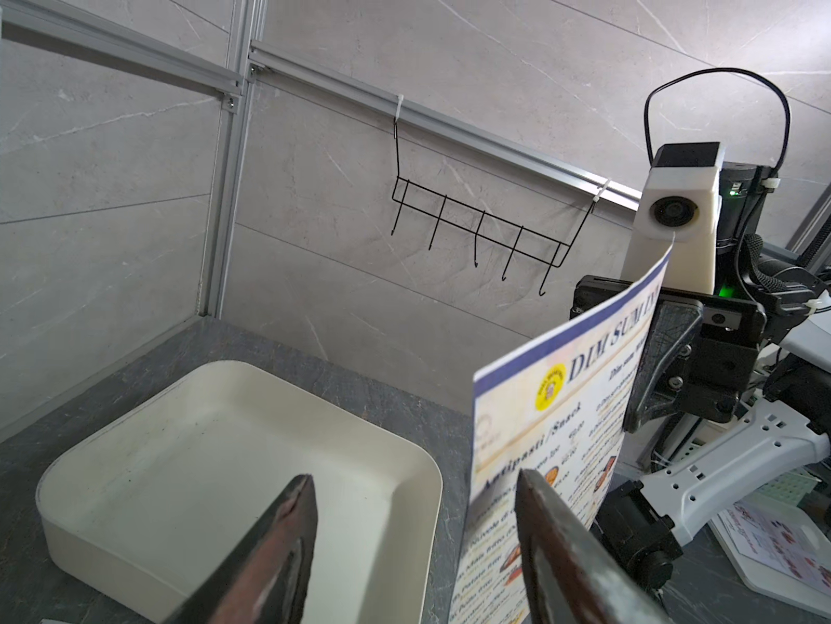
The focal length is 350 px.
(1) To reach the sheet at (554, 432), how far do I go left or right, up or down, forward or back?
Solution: Right 4.3 cm, up 0.4 cm and forward 1.7 cm
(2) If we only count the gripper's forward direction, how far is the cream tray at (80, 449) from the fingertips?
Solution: 17.8 cm
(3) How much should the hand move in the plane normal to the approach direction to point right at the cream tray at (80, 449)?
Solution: Left 32.5 cm and down 18.8 cm
